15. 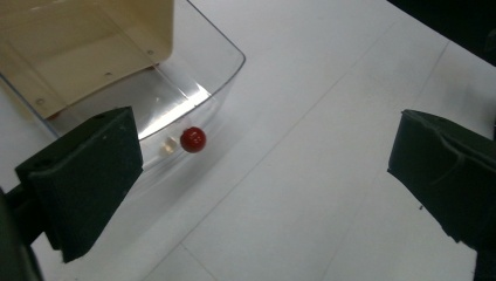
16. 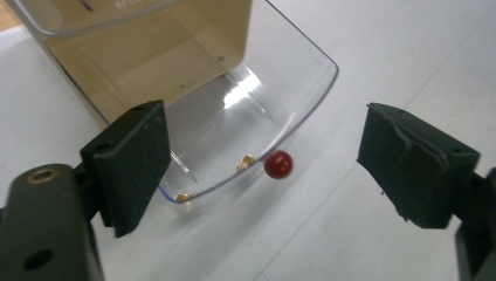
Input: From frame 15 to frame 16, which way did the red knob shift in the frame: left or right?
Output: Right.
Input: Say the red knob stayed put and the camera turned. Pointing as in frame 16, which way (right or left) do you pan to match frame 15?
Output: Right.
